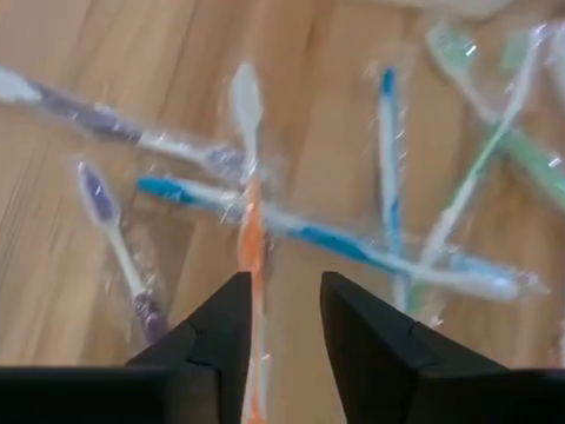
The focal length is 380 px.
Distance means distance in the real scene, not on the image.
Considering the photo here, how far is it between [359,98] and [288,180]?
0.064 meters

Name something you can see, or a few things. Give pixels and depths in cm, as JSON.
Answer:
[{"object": "orange-handled toothbrush", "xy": [252, 223], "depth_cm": 18.9}]

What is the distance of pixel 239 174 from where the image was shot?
19.2 cm

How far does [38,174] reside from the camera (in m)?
0.175

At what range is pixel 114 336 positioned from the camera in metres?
0.167

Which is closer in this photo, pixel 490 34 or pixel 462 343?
pixel 462 343

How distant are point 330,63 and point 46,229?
0.563 feet

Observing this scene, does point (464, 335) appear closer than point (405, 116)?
Yes

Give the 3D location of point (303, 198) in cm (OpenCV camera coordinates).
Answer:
(1.0, -0.7, 19.7)

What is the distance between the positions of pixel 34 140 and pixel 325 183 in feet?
0.481

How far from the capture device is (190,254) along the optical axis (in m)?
0.181

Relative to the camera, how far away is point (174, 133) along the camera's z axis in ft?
0.629

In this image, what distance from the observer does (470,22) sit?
238 millimetres

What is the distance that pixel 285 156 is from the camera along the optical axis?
0.658 ft

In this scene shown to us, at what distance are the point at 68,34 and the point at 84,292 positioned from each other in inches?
5.28

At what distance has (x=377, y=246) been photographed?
7.64 inches

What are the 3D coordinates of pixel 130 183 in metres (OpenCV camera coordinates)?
(-0.075, -0.014, 0.182)

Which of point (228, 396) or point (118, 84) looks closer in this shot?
point (228, 396)
